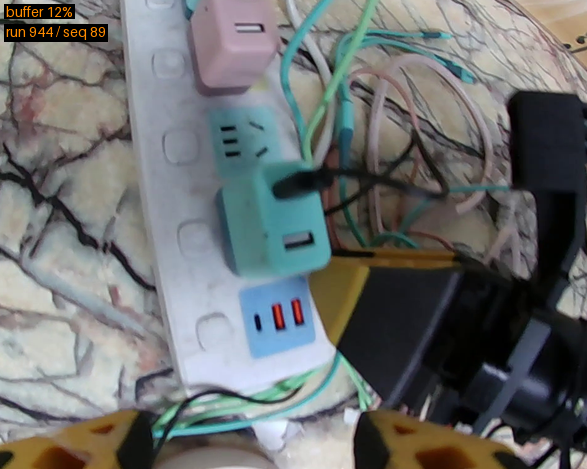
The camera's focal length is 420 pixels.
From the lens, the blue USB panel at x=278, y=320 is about 19.0 centimetres away.
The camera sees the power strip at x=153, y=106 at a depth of 17.3 centimetres.
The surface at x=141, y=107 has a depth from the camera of 17.0 centimetres.
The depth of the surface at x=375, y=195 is 25.4 centimetres.
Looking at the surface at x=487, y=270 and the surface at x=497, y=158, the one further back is the surface at x=497, y=158.
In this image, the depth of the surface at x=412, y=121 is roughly 27.6 centimetres.
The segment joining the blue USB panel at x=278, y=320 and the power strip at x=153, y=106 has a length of 11.3 centimetres.
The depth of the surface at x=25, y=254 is 17.0 centimetres.
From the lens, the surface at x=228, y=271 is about 18.2 centimetres away.
